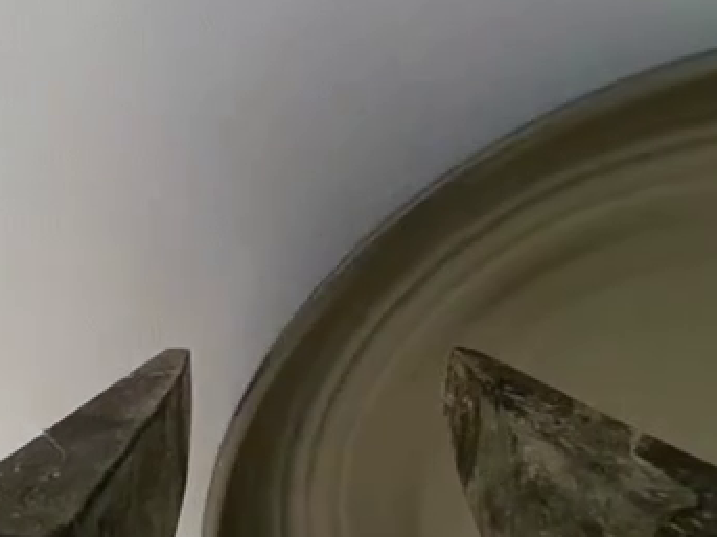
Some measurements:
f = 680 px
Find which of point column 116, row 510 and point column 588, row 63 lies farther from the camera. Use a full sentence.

Of point column 116, row 510 and point column 588, row 63, the more remote from the camera is point column 588, row 63.

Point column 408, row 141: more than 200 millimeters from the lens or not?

No.

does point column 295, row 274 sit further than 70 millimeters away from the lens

Yes.

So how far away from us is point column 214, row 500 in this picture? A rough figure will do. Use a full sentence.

Point column 214, row 500 appears at a camera distance of 121 millimeters.

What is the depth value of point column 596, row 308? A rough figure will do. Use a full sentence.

The picture puts point column 596, row 308 at a depth of 121 millimeters.

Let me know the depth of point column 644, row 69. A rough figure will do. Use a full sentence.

The distance between the lens and point column 644, row 69 is 113 millimeters.

